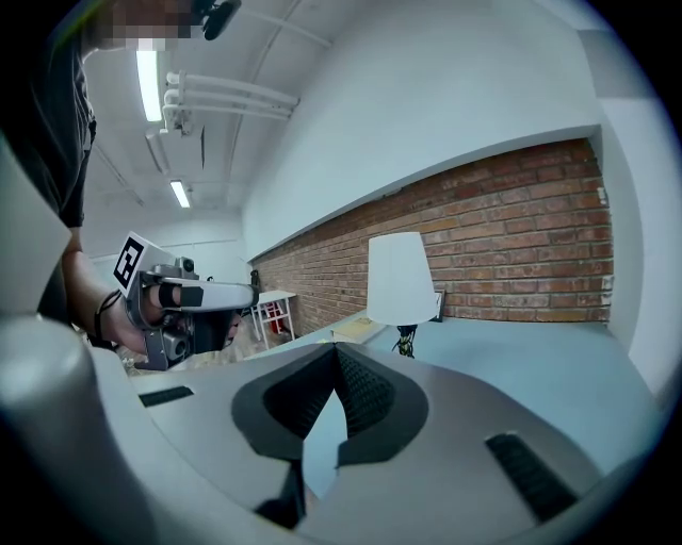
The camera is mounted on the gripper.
How much more distant from the viewpoint is point <475, 217> than the lamp at pixel <401, 278>?
1. 401 millimetres
2. 633 millimetres
3. 254 millimetres
4. 1001 millimetres
3

Estimate, in the real 3D scene, the distance from point <428, 161> to the lamp at pixel <401, 278>.
1. 191 millimetres
2. 329 millimetres
3. 567 millimetres
4. 111 millimetres
3

Tell me whether point <322, 323> is closer to the camera than point <364, 318>.
1. No
2. Yes
1

Compare the depth of point <464, 218> and point <335, 312>; which is closer to the camera?
1. point <464, 218>
2. point <335, 312>
1

For point <379, 320> and point <428, 161>, whose distance to the camera is larger?
1. point <379, 320>
2. point <428, 161>
2

